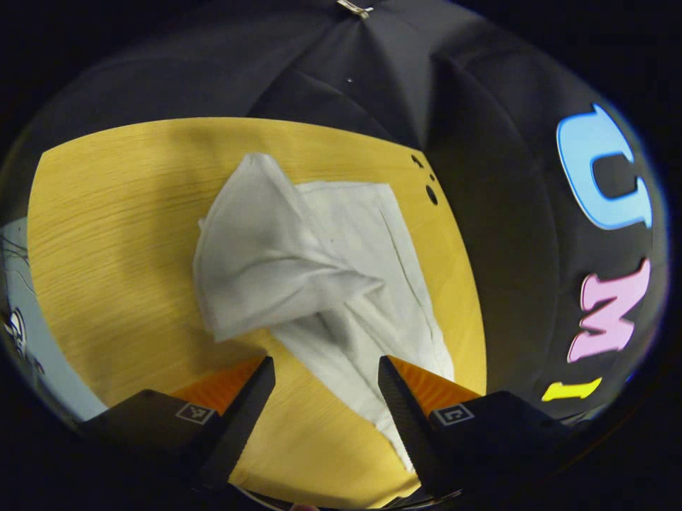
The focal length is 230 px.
(1) Can you tell how far the white trousers at (327, 284) is from the camera? I need it in centimeters. Write numbers in words.
Solution: seventeen centimetres
(2) How far back from the lens is the point at (317, 212)? I need it in centimeters. Write numbers in words.
Solution: twenty centimetres
(3) Is the point at (412, 101) further back in the scene than the point at (170, 255)? (yes/no)
Solution: yes
(4) depth from camera for the point at (239, 232)
I need it in centimeters. Write numbers in words.
Solution: fourteen centimetres
(5) If I'm looking through this camera, how far away is the point at (388, 160)? I need it in centimeters. Write numbers in words.
Solution: thirty-six centimetres
(6) Depth reading at the point at (150, 165)? I need it in centimeters. Write numbers in words.
Solution: ten centimetres
(7) How far is the point at (207, 243) from me, looking through this camera? I need it in centimeters. Write numbers in words.
Solution: twelve centimetres
